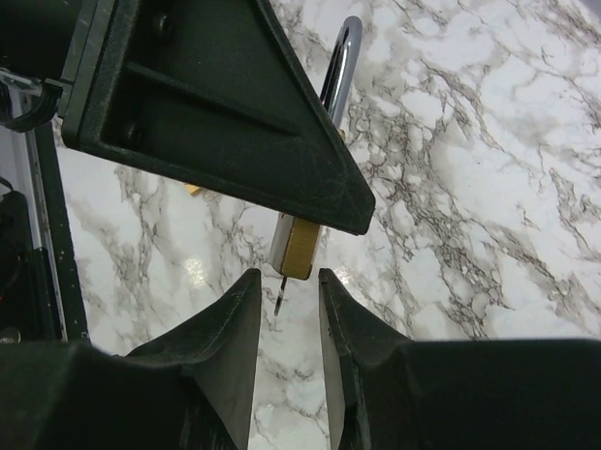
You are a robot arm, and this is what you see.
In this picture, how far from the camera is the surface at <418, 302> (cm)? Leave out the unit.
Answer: 38.3
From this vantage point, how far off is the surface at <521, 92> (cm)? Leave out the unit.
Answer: 44.6
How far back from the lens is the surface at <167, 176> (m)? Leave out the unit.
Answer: 0.102
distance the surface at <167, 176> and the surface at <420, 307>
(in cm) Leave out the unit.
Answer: 33.3
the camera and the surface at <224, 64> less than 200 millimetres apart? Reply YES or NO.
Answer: YES
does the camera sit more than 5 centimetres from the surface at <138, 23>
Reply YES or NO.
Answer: YES
